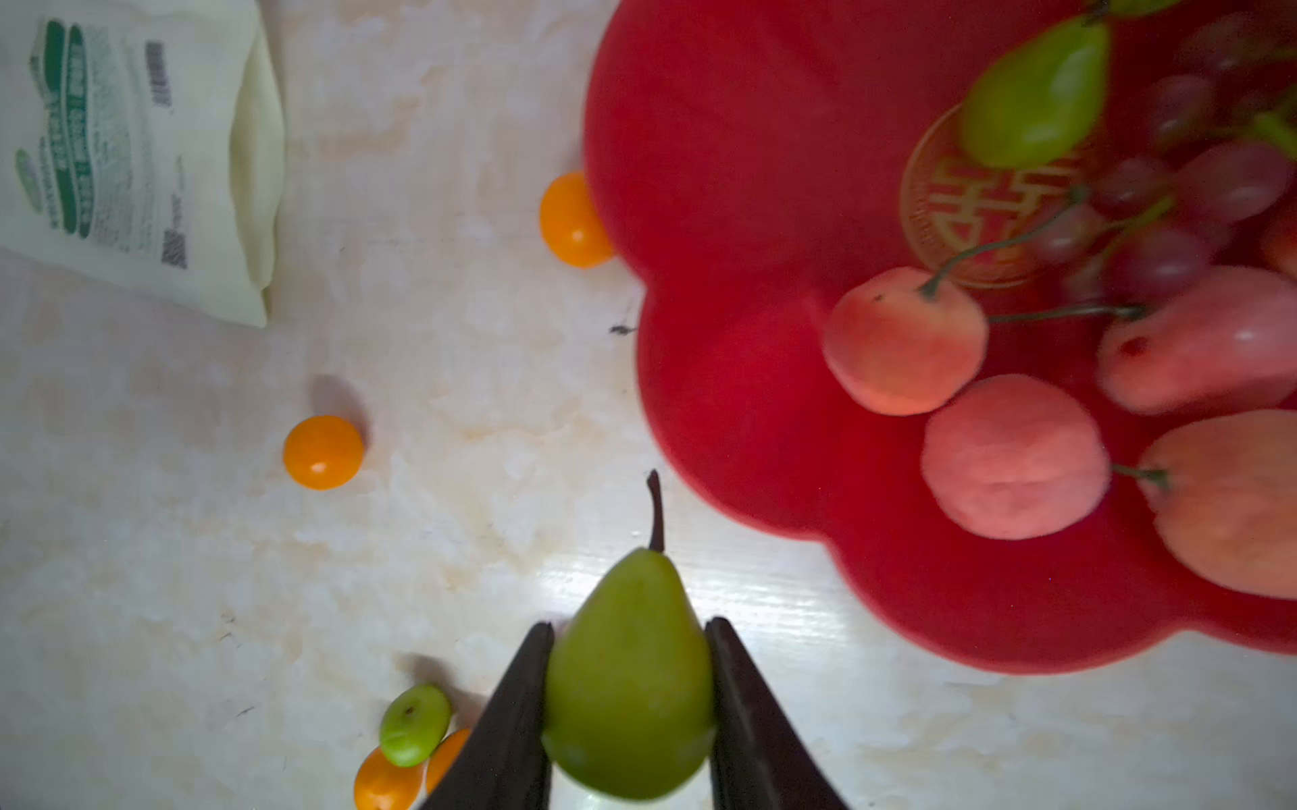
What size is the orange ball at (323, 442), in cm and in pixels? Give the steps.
Physical size: about 3.2 cm
Opposite edges: (323, 416), (323, 489)
Apparent size = 489 - 416 = 73 px
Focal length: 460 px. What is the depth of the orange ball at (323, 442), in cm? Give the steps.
Distance from the camera = focal length * physical size / apparent size = 460 * 3.2 / 73 = 20.2 cm
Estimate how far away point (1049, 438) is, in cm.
11.9
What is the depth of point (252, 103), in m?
0.199
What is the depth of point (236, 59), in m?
0.191
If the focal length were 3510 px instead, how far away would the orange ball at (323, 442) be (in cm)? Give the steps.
Distance from the camera = focal length * physical size / apparent size = 3510 * 3.2 / 73 = 153.9 cm
